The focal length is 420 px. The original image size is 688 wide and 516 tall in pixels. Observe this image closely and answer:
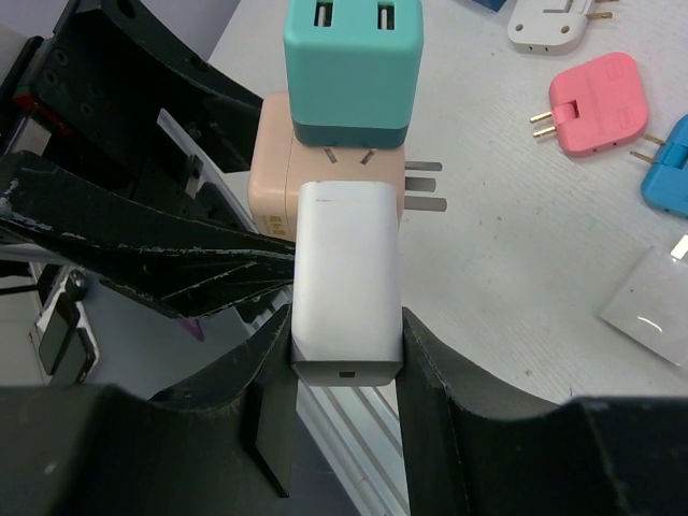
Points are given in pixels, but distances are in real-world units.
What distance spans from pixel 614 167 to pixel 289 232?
0.259m

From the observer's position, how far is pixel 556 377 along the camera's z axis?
309mm

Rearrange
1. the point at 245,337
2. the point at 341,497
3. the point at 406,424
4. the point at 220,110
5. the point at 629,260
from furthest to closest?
the point at 245,337 → the point at 341,497 → the point at 629,260 → the point at 220,110 → the point at 406,424

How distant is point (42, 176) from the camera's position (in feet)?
0.409

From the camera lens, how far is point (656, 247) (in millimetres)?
261

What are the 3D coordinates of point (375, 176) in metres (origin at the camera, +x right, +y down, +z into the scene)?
(0.008, -0.031, 0.150)

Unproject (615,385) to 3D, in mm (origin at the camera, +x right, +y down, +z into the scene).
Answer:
(181, 83, 288)

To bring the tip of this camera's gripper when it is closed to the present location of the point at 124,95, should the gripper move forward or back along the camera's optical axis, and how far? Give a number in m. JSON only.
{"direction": "forward", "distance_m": 0.019}

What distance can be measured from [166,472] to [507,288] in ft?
1.055

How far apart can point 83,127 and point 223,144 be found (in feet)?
0.211

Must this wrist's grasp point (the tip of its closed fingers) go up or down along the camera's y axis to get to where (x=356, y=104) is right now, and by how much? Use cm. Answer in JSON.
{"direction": "up", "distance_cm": 6.8}

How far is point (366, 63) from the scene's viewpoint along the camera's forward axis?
0.119m

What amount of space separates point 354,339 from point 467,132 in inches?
12.02

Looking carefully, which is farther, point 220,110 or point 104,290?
point 104,290

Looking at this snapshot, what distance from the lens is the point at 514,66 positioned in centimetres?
34.8

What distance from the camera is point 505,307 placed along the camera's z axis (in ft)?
1.098

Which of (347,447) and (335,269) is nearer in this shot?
(335,269)

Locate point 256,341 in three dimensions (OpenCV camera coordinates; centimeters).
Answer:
(-2.4, 1.9, 10.7)

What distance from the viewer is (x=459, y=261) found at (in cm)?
36.1

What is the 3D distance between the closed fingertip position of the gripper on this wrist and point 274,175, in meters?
0.056

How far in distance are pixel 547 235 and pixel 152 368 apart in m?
0.546

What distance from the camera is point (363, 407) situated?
1.303ft

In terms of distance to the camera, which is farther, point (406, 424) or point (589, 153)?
point (589, 153)

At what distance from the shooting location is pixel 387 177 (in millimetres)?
150

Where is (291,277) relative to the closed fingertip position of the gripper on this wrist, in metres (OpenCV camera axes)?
(-0.024, -0.012, 0.030)

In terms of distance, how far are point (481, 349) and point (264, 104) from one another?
0.262 metres

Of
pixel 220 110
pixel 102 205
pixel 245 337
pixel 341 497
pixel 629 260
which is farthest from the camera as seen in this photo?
pixel 245 337
